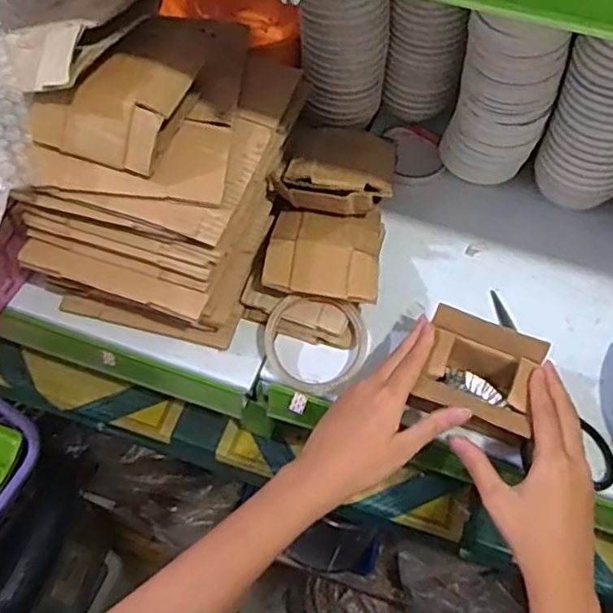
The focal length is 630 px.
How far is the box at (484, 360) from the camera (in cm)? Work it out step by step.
Edge pixels: (412, 388), (531, 433)
Real span ≈ 10.3 cm
Apparent span = sqrt((531 - 412)^2 + (433 - 388)^2) = 127 px
Depth = focal length * real span / apparent span = 630 * 10.3 / 127 = 51.1 cm
